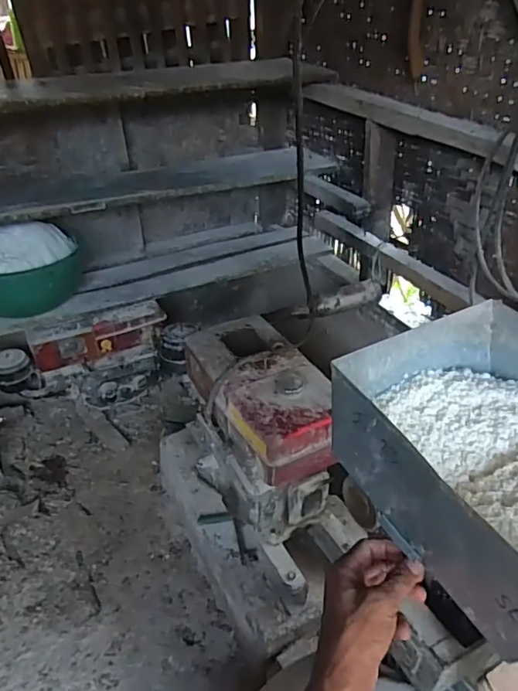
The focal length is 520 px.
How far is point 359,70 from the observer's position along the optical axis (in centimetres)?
160.0

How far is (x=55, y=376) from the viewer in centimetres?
185.9

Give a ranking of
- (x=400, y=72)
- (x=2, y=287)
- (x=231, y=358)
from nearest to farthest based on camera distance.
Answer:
(x=231, y=358)
(x=400, y=72)
(x=2, y=287)

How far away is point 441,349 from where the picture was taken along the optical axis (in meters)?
0.551

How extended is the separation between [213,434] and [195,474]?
0.338 meters

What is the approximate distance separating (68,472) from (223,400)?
0.969 metres

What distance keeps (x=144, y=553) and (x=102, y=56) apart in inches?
64.24

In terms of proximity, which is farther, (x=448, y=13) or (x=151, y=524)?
(x=151, y=524)

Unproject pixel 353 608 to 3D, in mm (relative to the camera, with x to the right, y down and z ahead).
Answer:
(76, 213, 419)

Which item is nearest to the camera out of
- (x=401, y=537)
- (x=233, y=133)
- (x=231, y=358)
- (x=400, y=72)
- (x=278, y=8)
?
(x=401, y=537)

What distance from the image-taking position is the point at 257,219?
227.3 cm

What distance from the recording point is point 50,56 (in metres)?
1.725

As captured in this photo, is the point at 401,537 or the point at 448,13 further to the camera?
the point at 448,13

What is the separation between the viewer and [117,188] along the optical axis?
1.628m

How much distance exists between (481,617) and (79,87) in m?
1.666

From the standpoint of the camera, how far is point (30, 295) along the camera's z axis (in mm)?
1610

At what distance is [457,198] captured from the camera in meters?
1.374

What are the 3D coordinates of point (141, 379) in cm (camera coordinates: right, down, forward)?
(-44.1, 13.0, 195.3)

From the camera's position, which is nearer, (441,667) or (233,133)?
(441,667)

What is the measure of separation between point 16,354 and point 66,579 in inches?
29.15

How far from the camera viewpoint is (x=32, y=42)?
1.691 m

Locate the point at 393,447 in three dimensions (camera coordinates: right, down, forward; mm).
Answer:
(112, 85, 432)

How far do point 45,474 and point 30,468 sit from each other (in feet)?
0.237
